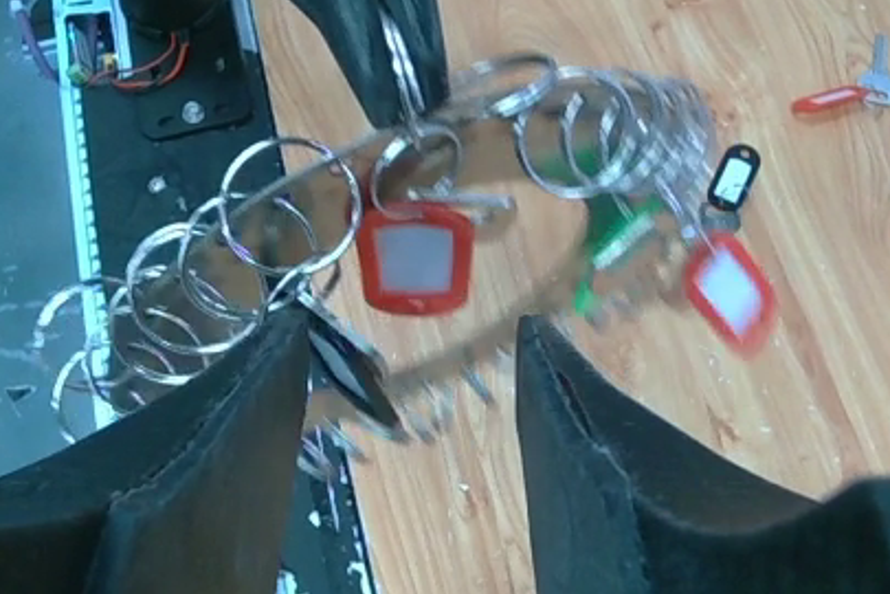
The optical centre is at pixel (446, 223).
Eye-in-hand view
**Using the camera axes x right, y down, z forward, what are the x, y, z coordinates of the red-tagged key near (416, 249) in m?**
-0.005, 0.004, 0.143

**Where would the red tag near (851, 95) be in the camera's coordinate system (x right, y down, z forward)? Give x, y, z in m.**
0.256, -0.080, 0.536

